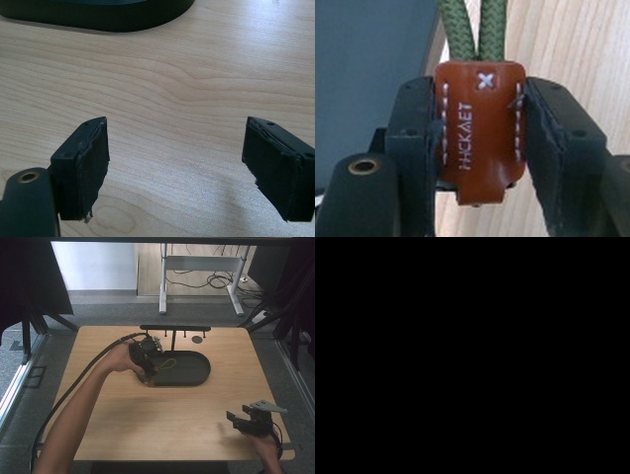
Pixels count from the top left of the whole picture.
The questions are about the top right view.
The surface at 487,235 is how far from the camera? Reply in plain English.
From the lens, the surface at 487,235 is about 244 millimetres away.
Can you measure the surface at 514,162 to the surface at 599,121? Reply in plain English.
In the real scene, the surface at 514,162 and the surface at 599,121 are separated by 166 millimetres, point to point.
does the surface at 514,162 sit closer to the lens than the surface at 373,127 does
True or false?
True.
